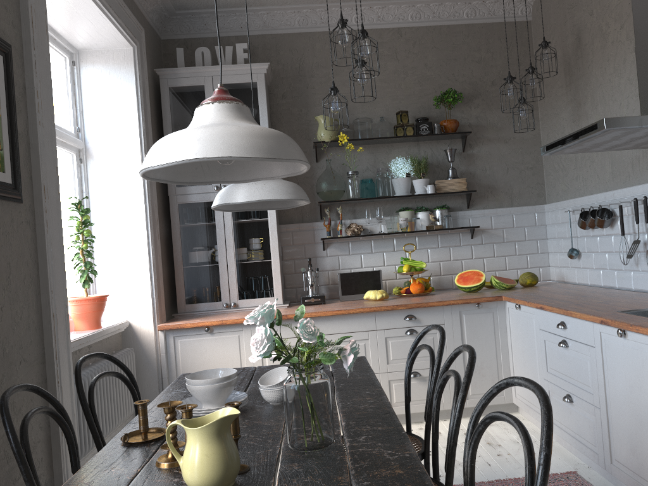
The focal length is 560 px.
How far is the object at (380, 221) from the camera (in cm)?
461.1
